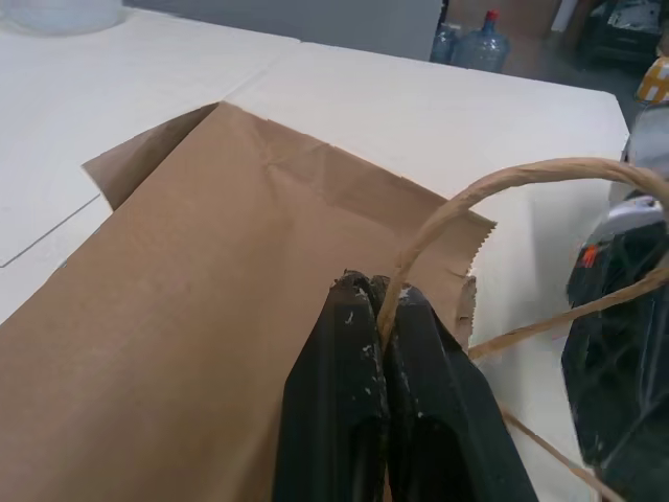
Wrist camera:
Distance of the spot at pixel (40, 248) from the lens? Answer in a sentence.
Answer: Judging by eye, the spot at pixel (40, 248) is 23.9 cm from the camera.
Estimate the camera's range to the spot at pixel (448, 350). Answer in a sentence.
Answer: Judging by eye, the spot at pixel (448, 350) is 6.8 cm from the camera.
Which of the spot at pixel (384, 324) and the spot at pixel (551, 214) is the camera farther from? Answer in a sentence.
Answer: Of the spot at pixel (384, 324) and the spot at pixel (551, 214), the one sitting further away is the spot at pixel (551, 214).
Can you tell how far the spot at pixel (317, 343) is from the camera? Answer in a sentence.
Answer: Looking through the camera, the spot at pixel (317, 343) is about 6.9 cm away.
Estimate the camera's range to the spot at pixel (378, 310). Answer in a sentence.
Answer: The image puts the spot at pixel (378, 310) at a depth of 7.6 cm.
